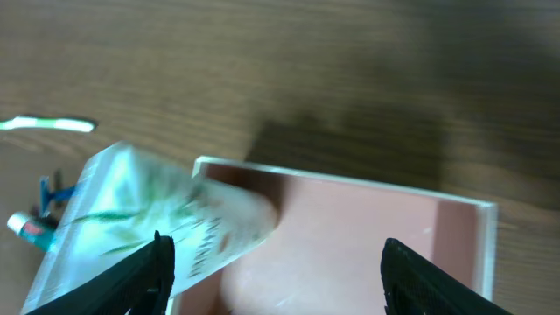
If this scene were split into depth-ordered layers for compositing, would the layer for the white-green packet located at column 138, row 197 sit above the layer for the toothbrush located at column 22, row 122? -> yes
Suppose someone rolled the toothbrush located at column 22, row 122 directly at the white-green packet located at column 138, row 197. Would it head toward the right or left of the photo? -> right
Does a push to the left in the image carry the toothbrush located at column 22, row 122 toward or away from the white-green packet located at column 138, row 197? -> away from
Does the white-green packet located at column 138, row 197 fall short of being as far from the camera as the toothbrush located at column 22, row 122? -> yes
